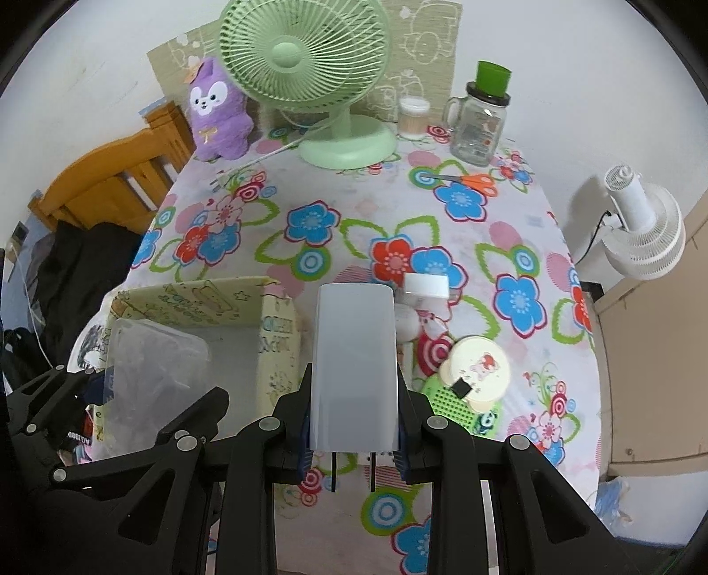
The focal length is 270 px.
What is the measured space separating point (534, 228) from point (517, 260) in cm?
8.4

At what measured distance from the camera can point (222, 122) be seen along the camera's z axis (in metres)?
0.372

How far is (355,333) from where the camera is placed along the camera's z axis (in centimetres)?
8.7

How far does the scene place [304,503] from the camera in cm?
21.3

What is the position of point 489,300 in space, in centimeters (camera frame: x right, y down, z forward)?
(16.2, -0.3, 29.2)

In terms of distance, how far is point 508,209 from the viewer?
1.152 ft

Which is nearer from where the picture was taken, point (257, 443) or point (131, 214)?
point (257, 443)

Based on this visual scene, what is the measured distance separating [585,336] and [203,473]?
407 mm

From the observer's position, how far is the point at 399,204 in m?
0.360

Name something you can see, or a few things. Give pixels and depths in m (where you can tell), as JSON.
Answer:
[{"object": "white charger", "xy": [352, 367], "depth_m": 0.082}, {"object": "cream round compact", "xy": [478, 374], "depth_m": 0.243}, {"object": "clear box", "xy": [151, 354]}, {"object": "yellow box", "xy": [275, 345], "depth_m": 0.196}]

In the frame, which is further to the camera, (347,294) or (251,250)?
(251,250)

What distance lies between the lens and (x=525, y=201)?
35.9 cm

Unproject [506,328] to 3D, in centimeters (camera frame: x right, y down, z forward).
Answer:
(17.8, 3.0, 27.6)

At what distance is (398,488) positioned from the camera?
0.216 m

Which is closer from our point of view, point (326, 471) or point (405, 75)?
point (326, 471)

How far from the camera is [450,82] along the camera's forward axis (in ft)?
1.195

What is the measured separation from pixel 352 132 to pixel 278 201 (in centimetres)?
18.6

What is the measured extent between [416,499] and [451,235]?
312 millimetres
